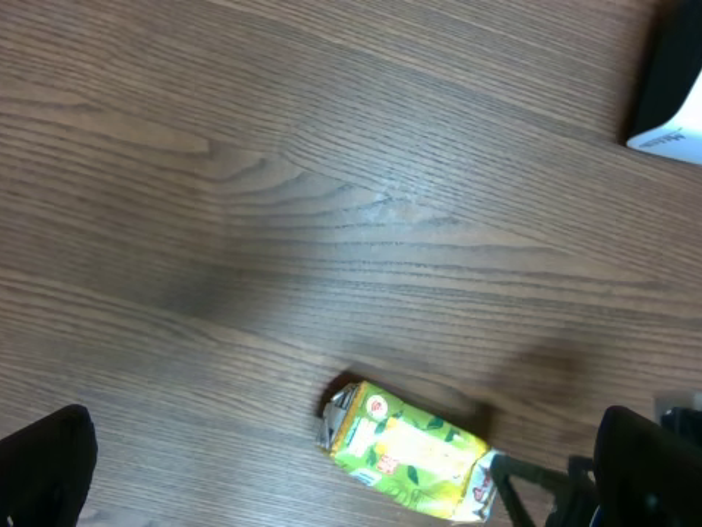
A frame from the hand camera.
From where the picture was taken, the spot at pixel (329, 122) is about 336 mm away.
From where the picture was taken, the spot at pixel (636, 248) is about 390 mm away.
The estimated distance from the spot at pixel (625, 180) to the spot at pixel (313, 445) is 321 mm.
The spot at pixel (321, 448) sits 366 mm from the camera.
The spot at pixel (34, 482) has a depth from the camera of 71 mm.
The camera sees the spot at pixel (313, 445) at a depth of 365 mm.
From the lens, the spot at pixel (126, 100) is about 312 mm away.
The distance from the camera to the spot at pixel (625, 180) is 380 mm.
